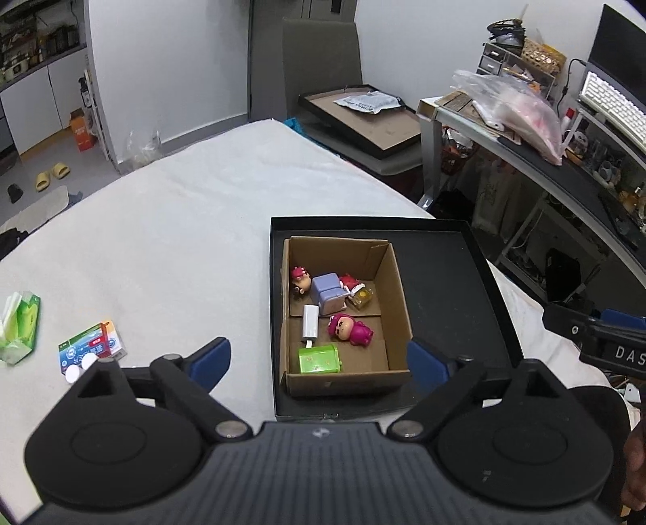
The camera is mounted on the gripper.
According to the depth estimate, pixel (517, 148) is 17.9 inches from the camera.
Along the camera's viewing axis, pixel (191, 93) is 53.5 inches out.
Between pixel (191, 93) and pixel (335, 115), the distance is 40.8 inches.
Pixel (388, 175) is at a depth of 30.1 inches.
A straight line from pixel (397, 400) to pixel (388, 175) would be 23.0 inches long.
